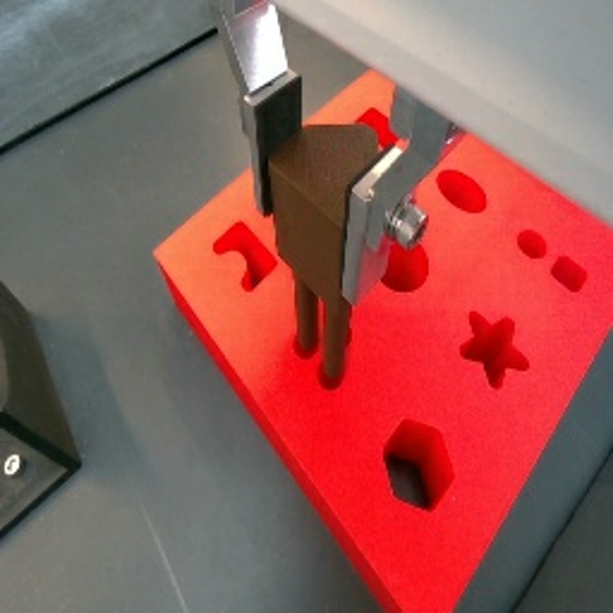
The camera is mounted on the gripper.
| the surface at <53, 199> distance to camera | 347 millimetres. |
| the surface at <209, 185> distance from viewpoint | 346 millimetres. |
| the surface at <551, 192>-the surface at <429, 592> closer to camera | The surface at <429, 592>. |
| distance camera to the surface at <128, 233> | 327 millimetres. |
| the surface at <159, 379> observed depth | 269 millimetres. |
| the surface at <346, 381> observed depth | 208 millimetres. |
